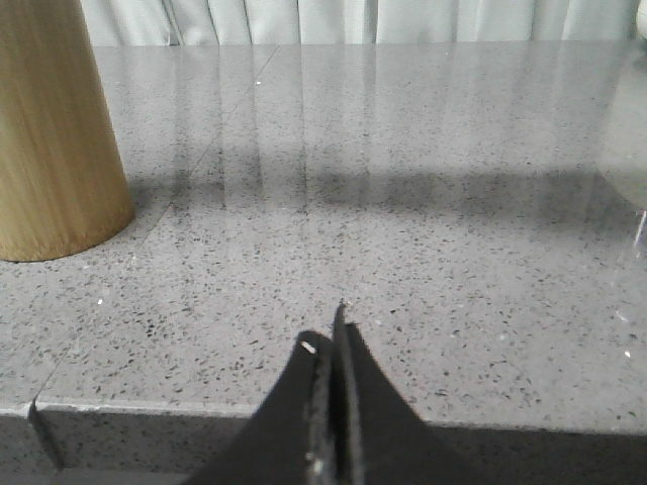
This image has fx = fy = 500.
Tell me the distance between the camera and the point at (489,304).
[A] 96.4 centimeters
[B] 200.3 centimeters
[C] 46.4 centimeters
[D] 22.3 centimeters
Answer: [D] 22.3 centimeters
Along the viewing direction, how far away is the point at (45,58)?
[A] 22.3 centimeters
[B] 3.3 centimeters
[C] 6.2 centimeters
[D] 11.7 centimeters
Answer: [A] 22.3 centimeters
If I drew a straight line from the point at (45,58) to the point at (386,203), how long would it be?
[A] 10.5 centimeters
[B] 19.3 centimeters
[C] 5.7 centimeters
[D] 3.1 centimeters
Answer: [B] 19.3 centimeters
Tell me the distance between the camera and the point at (366,306).
[A] 94.5 centimeters
[B] 36.3 centimeters
[C] 58.6 centimeters
[D] 22.5 centimeters
Answer: [D] 22.5 centimeters
For this image, determine the depth of the point at (287,328).
[A] 21.4 centimeters
[B] 46.1 centimeters
Answer: [A] 21.4 centimeters
